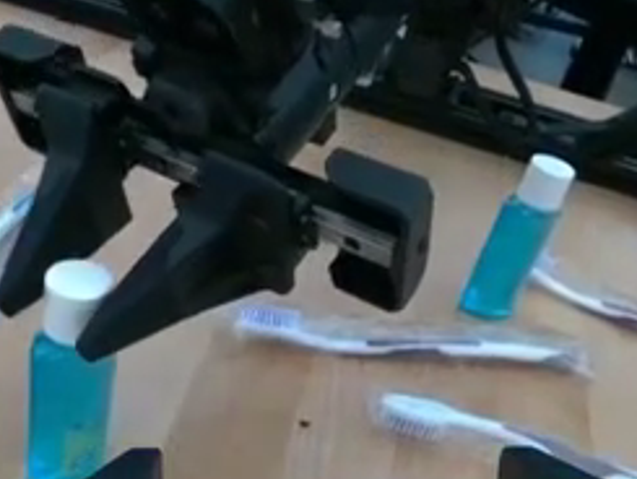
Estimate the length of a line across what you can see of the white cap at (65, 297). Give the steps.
Real size ≈ 2.6 cm
Edges: (44, 330), (91, 261)
Apparent size = √((91 - 44)² + (330 - 261)²) = 83 px
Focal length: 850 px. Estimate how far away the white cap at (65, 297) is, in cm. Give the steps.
Distance from the camera = focal length · real size / apparent size = 850 · 2.6 / 83 = 26.6 cm
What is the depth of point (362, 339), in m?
0.414
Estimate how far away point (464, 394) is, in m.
0.407
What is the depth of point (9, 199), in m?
0.449
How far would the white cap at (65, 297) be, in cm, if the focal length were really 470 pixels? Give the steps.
Distance from the camera = focal length · real size / apparent size = 470 · 2.6 / 83 = 14.7 cm
